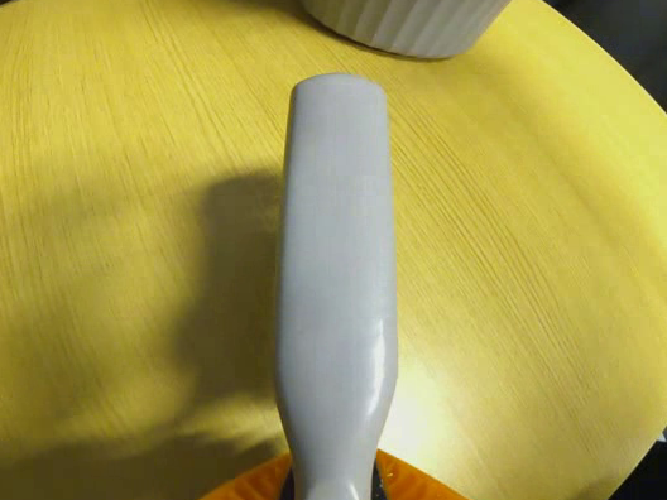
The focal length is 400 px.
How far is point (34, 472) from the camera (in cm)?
11.8
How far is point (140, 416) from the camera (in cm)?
13.8
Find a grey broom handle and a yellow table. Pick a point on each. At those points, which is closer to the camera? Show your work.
Grey broom handle: at (336, 279), depth ~ 9.5 cm
Yellow table: at (33, 254), depth ~ 14.6 cm
Compare the depths: 9.5 < 14.6
Closer to the camera: grey broom handle
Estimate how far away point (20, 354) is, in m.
0.133
